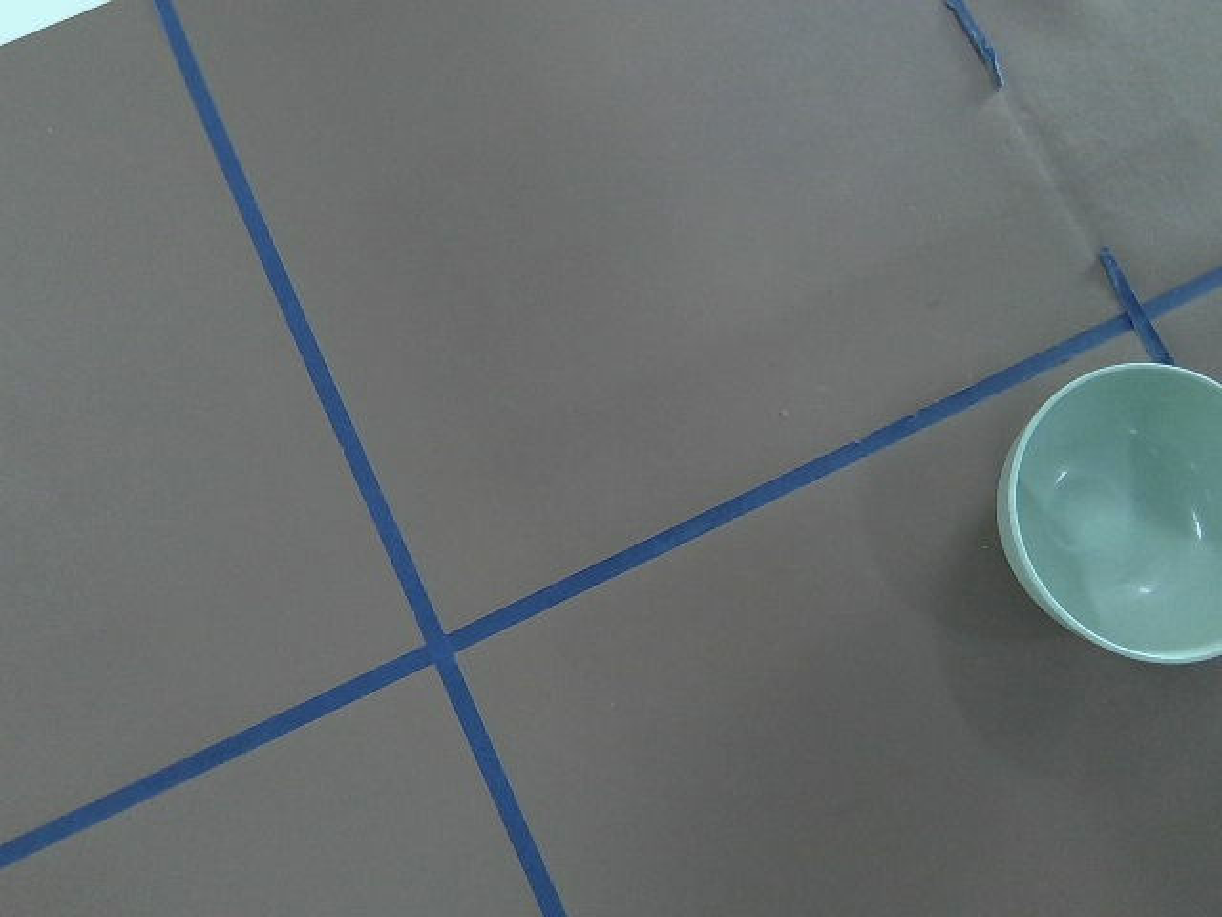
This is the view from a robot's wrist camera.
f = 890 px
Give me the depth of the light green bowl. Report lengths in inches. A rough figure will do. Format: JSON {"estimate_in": 18}
